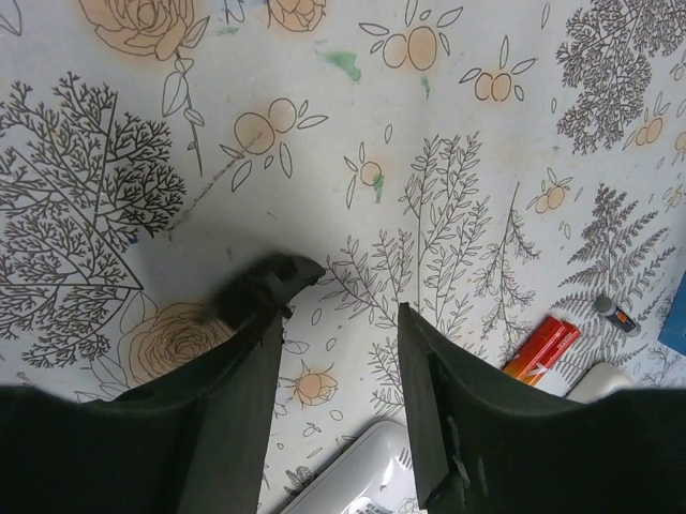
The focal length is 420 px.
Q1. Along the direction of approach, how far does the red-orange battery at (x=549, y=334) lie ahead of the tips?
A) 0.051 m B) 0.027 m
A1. B) 0.027 m

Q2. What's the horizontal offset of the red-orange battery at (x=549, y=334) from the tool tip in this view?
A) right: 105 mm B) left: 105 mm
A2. A) right: 105 mm

